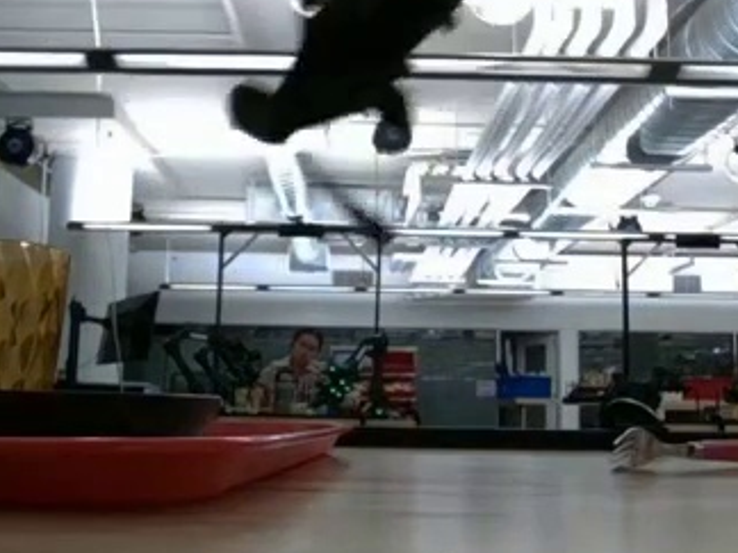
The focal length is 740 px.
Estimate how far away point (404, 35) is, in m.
0.472
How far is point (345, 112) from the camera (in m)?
0.504
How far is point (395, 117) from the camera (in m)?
0.541
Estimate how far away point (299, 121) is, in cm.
49.5
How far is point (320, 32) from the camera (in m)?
0.463
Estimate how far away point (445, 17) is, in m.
0.488
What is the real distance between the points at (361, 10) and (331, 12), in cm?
4.6
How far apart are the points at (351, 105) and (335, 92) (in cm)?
2.3
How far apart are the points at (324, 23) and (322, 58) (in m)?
0.024
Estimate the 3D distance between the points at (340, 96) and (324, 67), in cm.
2.3
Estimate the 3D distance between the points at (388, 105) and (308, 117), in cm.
9.9
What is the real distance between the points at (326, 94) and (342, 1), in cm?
7.8
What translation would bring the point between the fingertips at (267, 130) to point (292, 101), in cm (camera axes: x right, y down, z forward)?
1.8, -1.6, -1.3
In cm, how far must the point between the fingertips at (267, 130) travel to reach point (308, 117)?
2.9
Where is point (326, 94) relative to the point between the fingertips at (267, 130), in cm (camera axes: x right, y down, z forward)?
4.0, -1.7, -2.3
